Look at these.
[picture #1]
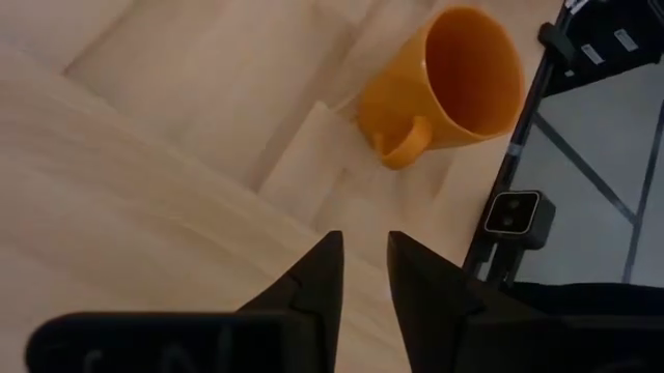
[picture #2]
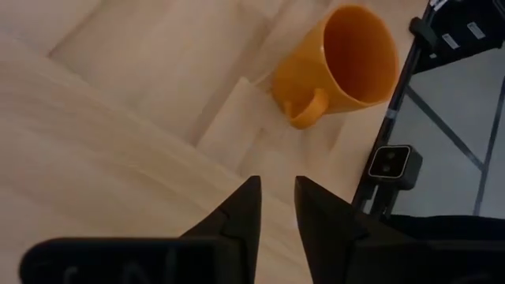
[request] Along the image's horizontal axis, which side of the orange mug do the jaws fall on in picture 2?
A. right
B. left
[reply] B. left
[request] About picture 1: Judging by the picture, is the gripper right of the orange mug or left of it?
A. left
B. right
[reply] A. left
